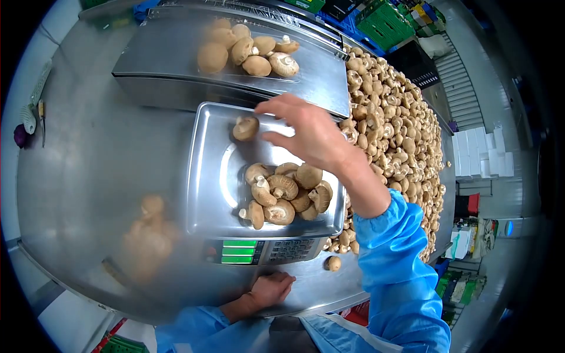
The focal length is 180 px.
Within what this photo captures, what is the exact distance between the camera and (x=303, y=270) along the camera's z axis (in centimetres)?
47.4

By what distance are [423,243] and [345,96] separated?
0.331 metres

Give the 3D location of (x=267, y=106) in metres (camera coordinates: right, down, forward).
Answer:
(-0.013, -0.093, 0.243)

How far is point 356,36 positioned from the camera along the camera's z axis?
161.3 centimetres

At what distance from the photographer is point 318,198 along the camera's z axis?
1.023 ft

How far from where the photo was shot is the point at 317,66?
33.5cm

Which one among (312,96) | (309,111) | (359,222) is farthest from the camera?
(312,96)

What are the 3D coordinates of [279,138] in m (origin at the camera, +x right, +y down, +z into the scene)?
(0.004, -0.047, 0.249)

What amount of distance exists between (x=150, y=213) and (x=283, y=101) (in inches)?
13.41

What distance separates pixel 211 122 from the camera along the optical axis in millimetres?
303

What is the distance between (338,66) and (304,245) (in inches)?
17.16

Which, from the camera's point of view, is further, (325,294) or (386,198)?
(325,294)

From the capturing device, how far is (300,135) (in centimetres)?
22.2

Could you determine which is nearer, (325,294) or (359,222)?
(359,222)

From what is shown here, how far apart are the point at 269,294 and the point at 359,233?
26.9 cm

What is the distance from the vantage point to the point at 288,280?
40.1cm

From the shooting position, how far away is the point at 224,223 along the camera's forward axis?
1.022 ft

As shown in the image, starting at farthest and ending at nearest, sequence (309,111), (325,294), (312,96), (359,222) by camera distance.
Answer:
(325,294), (312,96), (359,222), (309,111)

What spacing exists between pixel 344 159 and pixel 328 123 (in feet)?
0.166

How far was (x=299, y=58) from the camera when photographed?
1.055 ft

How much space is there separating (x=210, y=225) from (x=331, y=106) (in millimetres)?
328

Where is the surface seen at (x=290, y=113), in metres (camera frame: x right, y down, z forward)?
(0.017, -0.074, 0.219)
